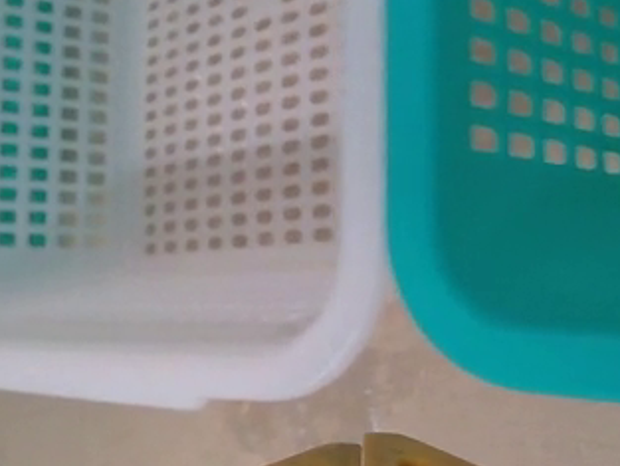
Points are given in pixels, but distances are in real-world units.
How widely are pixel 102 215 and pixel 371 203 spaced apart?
24.6 cm

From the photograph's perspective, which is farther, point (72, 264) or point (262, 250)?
point (72, 264)

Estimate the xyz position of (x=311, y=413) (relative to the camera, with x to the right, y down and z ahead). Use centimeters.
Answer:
(0.1, 7.3, 32.4)

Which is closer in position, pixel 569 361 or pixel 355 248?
pixel 569 361

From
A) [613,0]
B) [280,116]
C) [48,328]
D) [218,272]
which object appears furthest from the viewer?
[218,272]

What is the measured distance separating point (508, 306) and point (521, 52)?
6.7 cm

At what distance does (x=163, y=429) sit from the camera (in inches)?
15.15

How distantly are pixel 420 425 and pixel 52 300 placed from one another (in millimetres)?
173

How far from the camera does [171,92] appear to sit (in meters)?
0.385

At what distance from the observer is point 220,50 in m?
0.363

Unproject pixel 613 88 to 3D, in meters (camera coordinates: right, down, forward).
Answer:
(0.086, -0.041, 0.215)

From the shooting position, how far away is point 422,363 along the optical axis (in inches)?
11.43

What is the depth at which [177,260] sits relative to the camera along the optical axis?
1.235 ft

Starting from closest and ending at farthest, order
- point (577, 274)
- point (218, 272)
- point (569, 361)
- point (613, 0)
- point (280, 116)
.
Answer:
point (569, 361) → point (577, 274) → point (613, 0) → point (280, 116) → point (218, 272)

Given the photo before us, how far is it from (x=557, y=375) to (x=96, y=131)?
30.3 centimetres

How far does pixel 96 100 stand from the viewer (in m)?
0.397

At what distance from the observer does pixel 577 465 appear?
0.819ft

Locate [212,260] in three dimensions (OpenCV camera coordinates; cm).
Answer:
(-4.4, 1.2, 36.0)

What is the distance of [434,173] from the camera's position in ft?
0.553

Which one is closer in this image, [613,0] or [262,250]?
[613,0]

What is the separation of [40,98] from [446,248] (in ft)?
0.906

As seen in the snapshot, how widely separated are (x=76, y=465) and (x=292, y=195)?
0.207 meters

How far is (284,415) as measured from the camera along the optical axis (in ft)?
1.096
